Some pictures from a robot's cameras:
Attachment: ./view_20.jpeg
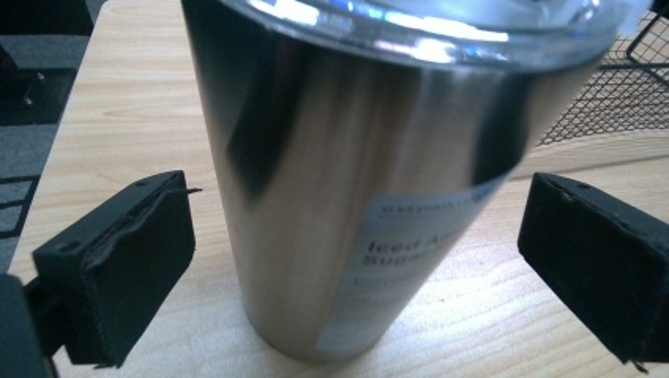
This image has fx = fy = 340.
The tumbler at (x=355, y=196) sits 7.3 cm from the camera.
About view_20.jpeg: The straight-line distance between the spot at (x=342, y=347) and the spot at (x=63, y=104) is 133.7 cm.
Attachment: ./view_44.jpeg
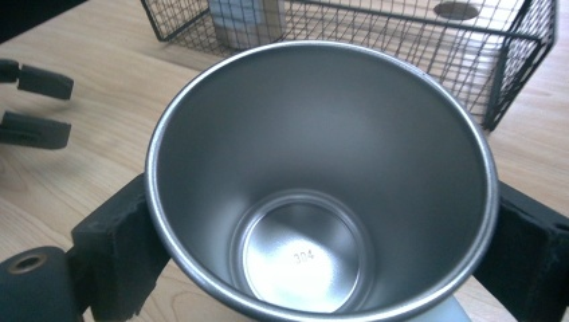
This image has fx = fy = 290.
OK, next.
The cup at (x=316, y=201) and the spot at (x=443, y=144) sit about 5.8 cm from each other.
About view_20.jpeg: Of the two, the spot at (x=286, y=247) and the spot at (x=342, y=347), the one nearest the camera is the spot at (x=286, y=247).
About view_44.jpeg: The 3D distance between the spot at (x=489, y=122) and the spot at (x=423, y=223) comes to 19.1 cm.
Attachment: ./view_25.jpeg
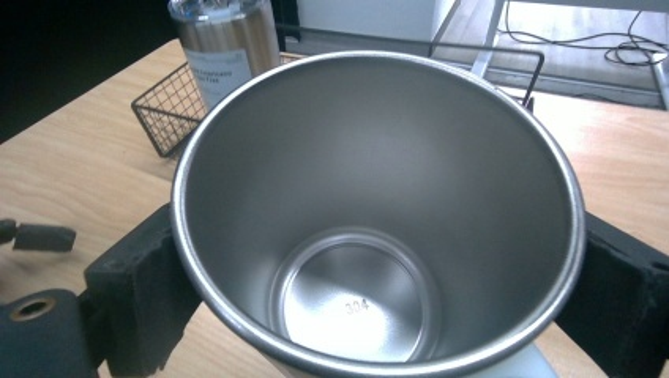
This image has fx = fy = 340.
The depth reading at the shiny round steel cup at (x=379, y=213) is 12.3 cm.
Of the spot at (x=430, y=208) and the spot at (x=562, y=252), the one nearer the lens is the spot at (x=562, y=252).
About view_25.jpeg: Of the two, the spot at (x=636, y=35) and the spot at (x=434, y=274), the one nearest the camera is the spot at (x=434, y=274).
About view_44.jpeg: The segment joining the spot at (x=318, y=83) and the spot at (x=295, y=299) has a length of 7.5 cm.
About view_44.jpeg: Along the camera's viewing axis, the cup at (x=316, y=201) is 12.6 cm out.
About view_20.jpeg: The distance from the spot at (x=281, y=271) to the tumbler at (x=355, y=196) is 3.2 cm.
